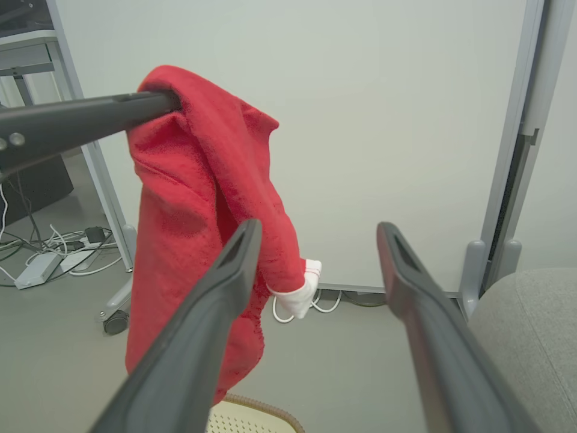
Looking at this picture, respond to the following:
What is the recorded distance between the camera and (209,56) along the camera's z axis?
2.049 feet

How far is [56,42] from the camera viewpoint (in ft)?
2.50

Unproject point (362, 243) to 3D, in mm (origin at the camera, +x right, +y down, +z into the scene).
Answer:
(186, 68, 731)

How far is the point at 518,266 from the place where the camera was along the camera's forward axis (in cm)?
65.3

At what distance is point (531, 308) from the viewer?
1.112ft

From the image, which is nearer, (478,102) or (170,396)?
(170,396)

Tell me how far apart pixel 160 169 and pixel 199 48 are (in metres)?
0.59

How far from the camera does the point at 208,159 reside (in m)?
0.15

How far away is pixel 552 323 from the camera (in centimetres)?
30.5

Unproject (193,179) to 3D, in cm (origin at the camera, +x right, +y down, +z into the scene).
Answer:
(-4.7, -1.8, 15.0)

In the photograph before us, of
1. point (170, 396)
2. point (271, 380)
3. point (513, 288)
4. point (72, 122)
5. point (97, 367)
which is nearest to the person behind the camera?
point (170, 396)

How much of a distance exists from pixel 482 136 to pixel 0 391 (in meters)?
1.22

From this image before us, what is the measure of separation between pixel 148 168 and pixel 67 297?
44.80 inches

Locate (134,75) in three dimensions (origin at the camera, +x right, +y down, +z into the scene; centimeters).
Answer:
(-34.7, -31.8, 68.9)

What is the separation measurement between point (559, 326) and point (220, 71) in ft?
2.34

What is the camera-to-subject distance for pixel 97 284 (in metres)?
1.07

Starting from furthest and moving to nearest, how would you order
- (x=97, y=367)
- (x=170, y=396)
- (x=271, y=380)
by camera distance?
(x=97, y=367)
(x=271, y=380)
(x=170, y=396)

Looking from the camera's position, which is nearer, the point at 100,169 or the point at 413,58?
the point at 413,58

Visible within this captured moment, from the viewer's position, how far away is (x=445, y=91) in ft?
1.74

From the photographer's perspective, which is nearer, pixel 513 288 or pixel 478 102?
pixel 513 288

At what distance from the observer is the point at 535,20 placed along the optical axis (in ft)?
1.45

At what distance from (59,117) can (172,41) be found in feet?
2.04

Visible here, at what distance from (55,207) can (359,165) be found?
192.2 cm
